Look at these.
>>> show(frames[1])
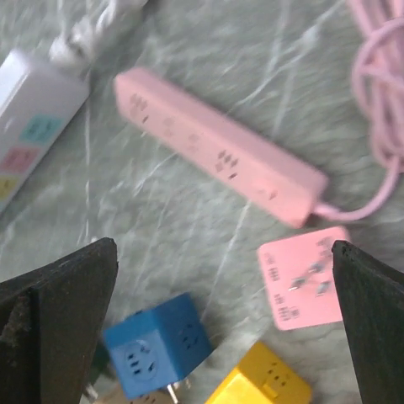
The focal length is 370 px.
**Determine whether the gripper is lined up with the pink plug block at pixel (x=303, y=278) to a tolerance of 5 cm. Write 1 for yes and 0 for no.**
0

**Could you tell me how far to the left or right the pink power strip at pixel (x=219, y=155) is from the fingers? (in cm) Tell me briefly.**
Estimate: 0.9 cm left.

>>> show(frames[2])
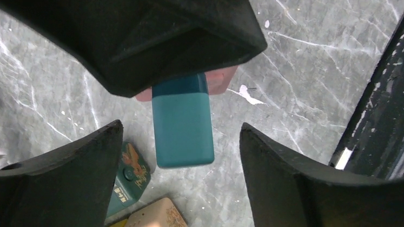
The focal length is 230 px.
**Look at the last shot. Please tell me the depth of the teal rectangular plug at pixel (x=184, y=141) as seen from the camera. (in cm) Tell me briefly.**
10.5 cm from the camera.

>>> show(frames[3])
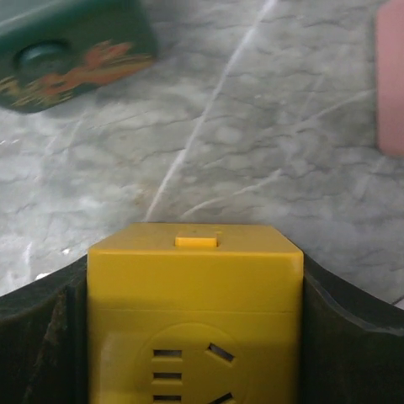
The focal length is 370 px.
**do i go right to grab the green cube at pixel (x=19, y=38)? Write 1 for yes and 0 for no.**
0

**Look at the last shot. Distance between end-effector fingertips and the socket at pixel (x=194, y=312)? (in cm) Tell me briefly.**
6.0 cm from the fingertips.

